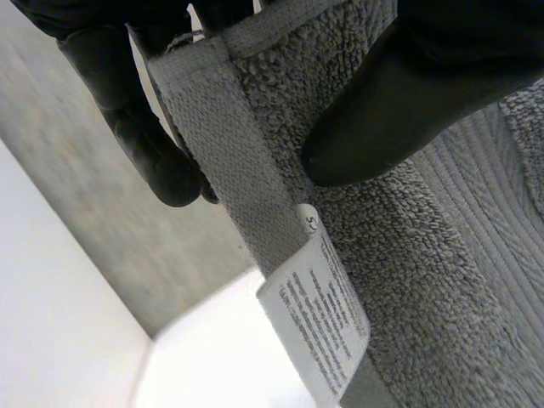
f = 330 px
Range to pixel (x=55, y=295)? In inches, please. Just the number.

18.5

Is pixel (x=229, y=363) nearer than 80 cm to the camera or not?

yes

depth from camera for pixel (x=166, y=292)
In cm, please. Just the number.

66.3

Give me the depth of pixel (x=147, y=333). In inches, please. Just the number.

25.5

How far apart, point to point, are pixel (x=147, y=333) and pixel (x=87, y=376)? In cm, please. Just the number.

22.2

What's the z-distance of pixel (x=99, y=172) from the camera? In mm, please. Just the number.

621

